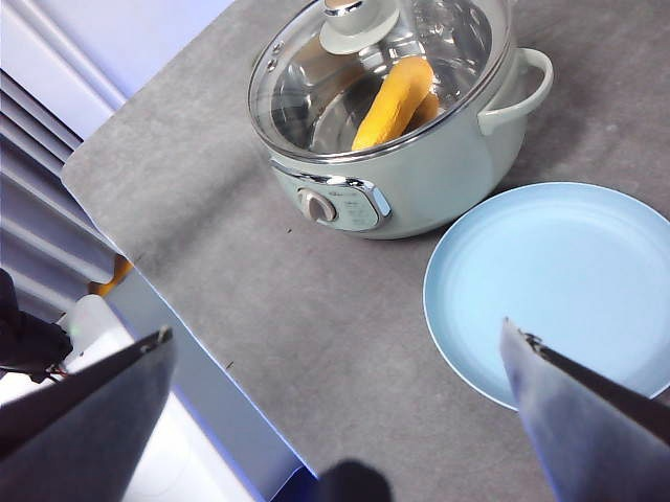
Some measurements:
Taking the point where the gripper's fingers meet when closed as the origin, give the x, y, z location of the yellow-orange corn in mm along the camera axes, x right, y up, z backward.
(47, 162, -310)
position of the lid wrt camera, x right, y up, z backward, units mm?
(75, 208, -477)
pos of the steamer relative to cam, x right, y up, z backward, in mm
(60, 58, -380)
